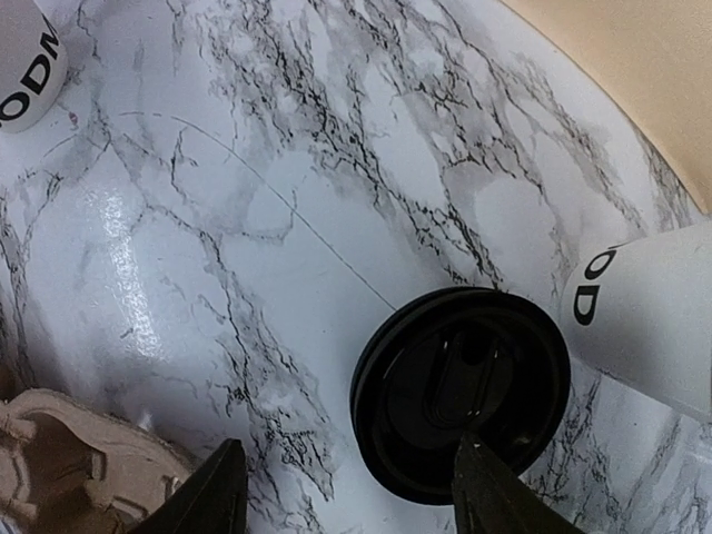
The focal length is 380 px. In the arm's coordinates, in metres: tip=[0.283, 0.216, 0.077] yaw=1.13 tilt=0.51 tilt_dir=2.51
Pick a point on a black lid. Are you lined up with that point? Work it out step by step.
Black lid: at (473, 358)
Spot straight below the gripper: (333, 391)
Offset right in the image ~ 0.056 m
Offset up in the image ~ 0.014 m
Image right, in the arm's axes = (cos(yaw), sin(yaw)) = (cos(1.13), sin(1.13)) = (0.427, 0.904)
Image up, in the arm's axes = (-sin(yaw), cos(yaw)) = (-0.904, 0.427)
Move = offset right * image right + offset up * image up = 0.056 * (0.427, 0.904) + 0.014 * (-0.904, 0.427) = (0.011, 0.057) m
Goal = tip + move = (0.283, 0.216) + (0.011, 0.057) = (0.294, 0.273) m
Length of the move = sqrt(0.011**2 + 0.057**2) = 0.058 m
Lined up (within 0.02 m)? 0.058 >= 0.02, so no
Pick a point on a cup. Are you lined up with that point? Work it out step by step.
Cup: at (636, 303)
Spot straight below the gripper: (333, 391)
Offset right in the image ~ 0.108 m
Offset up in the image ~ 0.036 m
Image right, in the arm's axes = (cos(yaw), sin(yaw)) = (cos(1.13), sin(1.13)) = (0.427, 0.904)
Image up, in the arm's axes = (-sin(yaw), cos(yaw)) = (-0.904, 0.427)
Move = offset right * image right + offset up * image up = 0.108 * (0.427, 0.904) + 0.036 * (-0.904, 0.427) = (0.014, 0.113) m
Goal = tip + move = (0.283, 0.216) + (0.014, 0.113) = (0.297, 0.329) m
Length of the move = sqrt(0.014**2 + 0.113**2) = 0.114 m
Lined up (within 0.02 m)? 0.114 >= 0.02, so no
